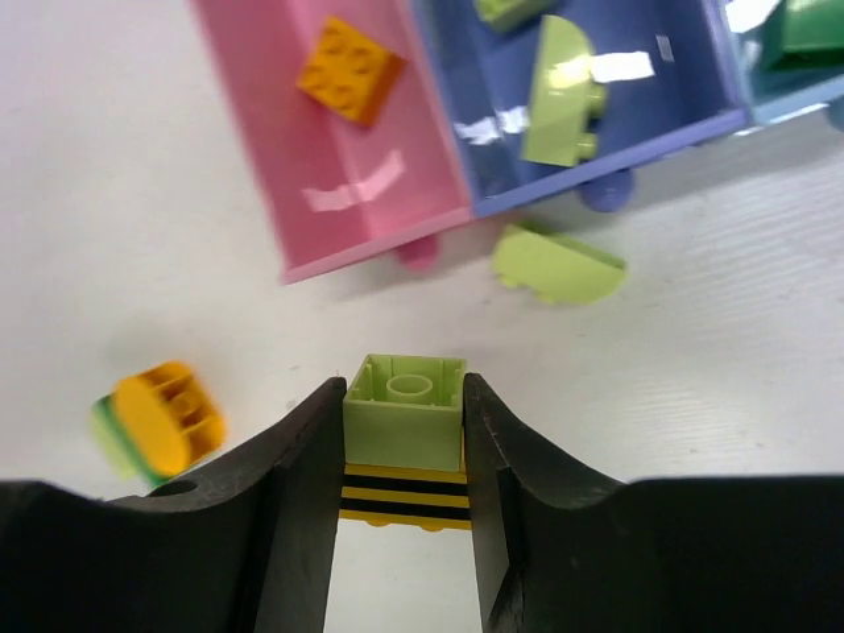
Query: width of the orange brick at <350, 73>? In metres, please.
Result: Looks like 0.035 metres.
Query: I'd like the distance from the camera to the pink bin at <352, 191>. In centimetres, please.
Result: Depth: 24.5 centimetres.
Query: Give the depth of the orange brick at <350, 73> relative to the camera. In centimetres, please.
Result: The depth is 21.5 centimetres.
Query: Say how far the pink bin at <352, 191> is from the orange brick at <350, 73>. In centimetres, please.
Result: I'd say 5.2 centimetres.
